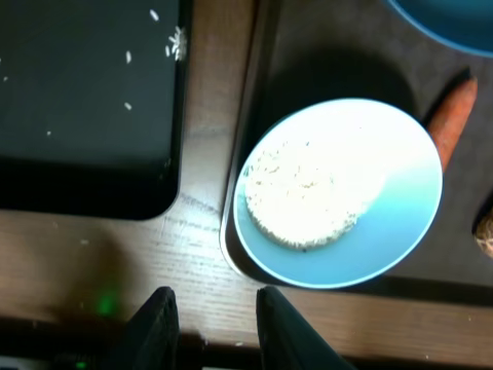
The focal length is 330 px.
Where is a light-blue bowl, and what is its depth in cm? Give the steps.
Position in the image: (345, 262)
Edge pixels: (309, 107), (366, 279)
Size in the image = √((366 − 309)² + (279 − 107)²) = 181 px
Actual size ≈ 11.6 cm
Distance = focal length × actual size ÷ size in the image = 330 × 11.6 ÷ 181 = 21.1 cm
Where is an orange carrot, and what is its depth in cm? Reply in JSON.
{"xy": [446, 124], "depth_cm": 20.6}
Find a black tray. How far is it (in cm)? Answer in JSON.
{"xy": [336, 49], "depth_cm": 20.5}
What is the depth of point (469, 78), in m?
0.21
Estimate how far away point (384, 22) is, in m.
0.20
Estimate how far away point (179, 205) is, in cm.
24.4
